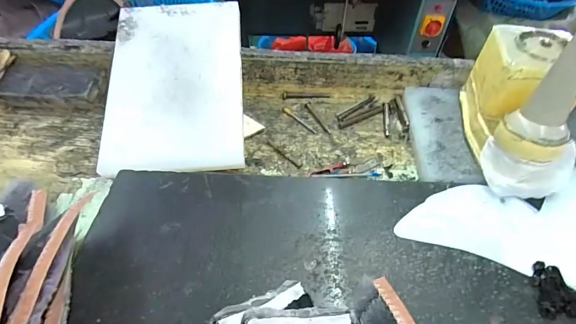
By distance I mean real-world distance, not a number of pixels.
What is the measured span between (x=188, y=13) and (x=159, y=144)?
23.8cm

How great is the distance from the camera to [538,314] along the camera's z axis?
32.4 cm

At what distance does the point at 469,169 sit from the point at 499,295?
170mm

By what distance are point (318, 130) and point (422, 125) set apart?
159 mm

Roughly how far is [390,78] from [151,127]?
396 mm

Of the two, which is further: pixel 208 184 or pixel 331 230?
pixel 208 184

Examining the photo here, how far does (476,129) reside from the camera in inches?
18.34

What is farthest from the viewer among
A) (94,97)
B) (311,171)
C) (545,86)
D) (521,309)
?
(94,97)

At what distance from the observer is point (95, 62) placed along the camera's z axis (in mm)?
567

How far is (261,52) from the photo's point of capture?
56.0 centimetres

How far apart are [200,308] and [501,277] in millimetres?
314

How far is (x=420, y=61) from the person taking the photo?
54.6cm

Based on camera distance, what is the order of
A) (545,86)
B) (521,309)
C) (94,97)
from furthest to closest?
1. (94,97)
2. (545,86)
3. (521,309)

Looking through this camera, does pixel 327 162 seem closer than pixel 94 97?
Yes

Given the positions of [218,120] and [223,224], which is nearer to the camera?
[223,224]

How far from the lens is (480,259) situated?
363 mm

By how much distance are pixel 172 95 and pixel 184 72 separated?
0.137 ft

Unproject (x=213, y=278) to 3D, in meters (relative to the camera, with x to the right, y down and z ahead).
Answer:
(-0.078, 0.123, 0.351)

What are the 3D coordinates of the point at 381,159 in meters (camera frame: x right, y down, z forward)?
(0.141, -0.004, 0.500)

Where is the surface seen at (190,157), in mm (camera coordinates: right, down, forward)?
(-140, -6, 476)

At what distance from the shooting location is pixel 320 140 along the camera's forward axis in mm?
526

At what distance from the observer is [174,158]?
0.47 m

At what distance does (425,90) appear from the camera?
22.05 inches
